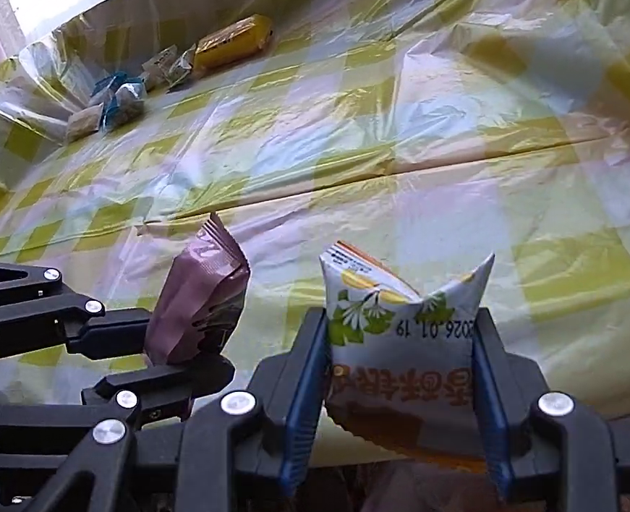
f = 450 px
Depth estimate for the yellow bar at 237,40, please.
541 millimeters

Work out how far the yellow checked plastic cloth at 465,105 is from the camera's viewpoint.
294 millimeters

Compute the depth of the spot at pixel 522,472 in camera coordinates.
64 millimeters

